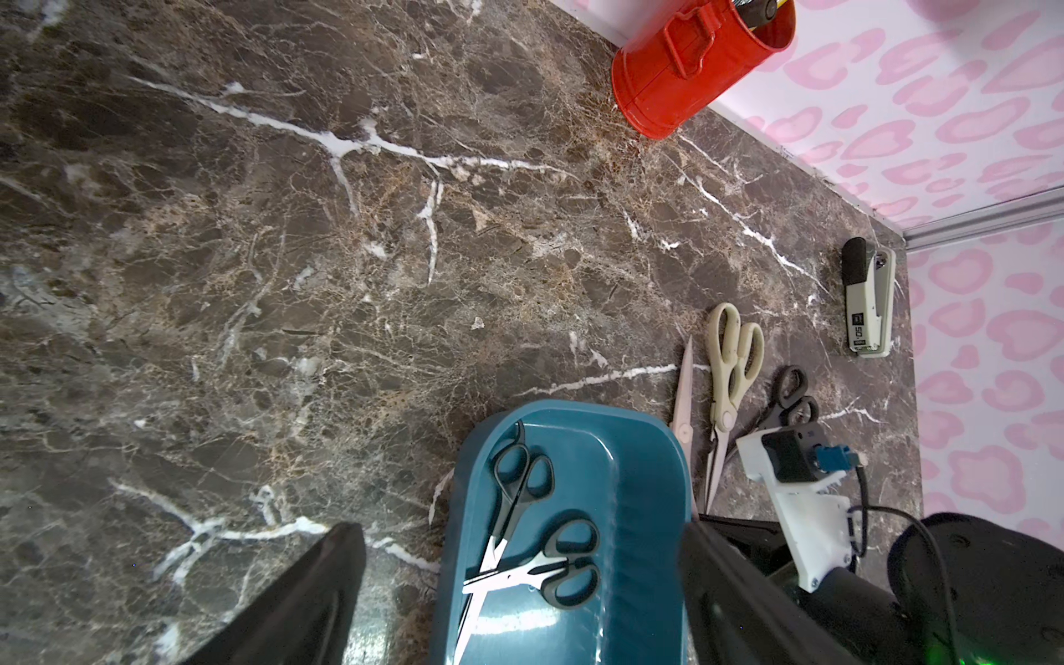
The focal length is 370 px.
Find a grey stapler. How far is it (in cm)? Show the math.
Pixel: (866, 259)
Edge pixels: (868, 243), (868, 357)
Apparent size = 357 - 243 = 114 px
Real size ≈ 14.5 cm
Distance = focal length · real size / apparent size = 370 · 14.5 / 114 = 47.1 cm
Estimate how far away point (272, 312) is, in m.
0.217
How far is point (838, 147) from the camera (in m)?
0.511
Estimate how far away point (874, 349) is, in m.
0.487
